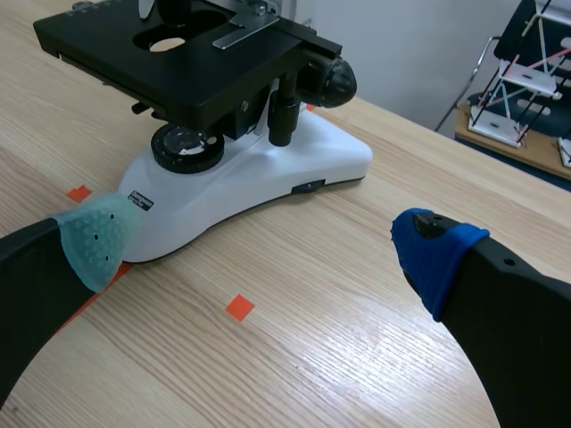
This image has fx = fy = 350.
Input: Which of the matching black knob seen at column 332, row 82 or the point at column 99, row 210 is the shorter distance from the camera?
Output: point at column 99, row 210
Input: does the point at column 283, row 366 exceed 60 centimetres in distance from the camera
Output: Nope.
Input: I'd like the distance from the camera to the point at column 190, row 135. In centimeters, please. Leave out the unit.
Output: 31.7
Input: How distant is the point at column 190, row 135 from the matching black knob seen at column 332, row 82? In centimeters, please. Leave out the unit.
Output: 13.9
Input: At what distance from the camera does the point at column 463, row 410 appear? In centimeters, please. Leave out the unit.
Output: 28.0
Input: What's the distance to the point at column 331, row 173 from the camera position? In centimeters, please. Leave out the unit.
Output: 39.8
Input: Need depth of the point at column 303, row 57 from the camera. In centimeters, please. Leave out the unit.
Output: 27.5
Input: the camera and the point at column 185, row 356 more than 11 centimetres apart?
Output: Yep.
